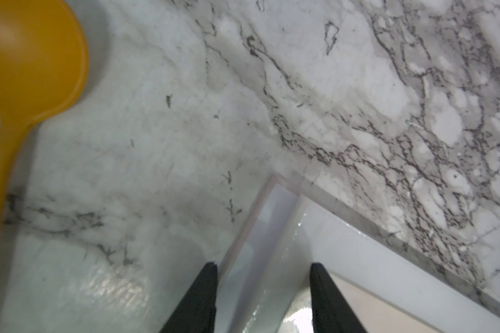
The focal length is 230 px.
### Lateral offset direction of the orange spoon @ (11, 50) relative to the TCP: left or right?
left

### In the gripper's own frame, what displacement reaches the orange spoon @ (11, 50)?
left 0.079 m, then up 0.080 m, then forward 0.015 m

